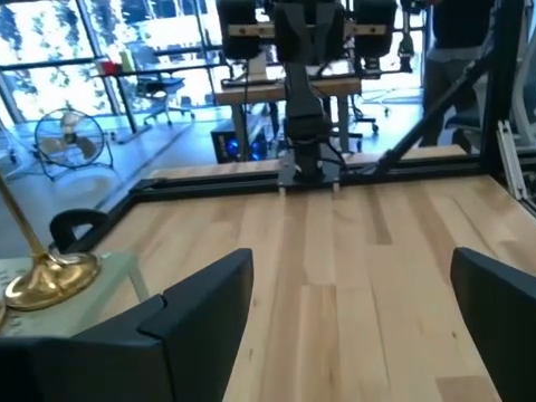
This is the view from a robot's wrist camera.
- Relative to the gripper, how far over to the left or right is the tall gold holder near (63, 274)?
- Around 8.8 in to the left.
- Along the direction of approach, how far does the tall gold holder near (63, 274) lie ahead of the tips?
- Roughly 6.3 in ahead of the tips.
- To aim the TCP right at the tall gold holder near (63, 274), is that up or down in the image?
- Down, in the camera frame.
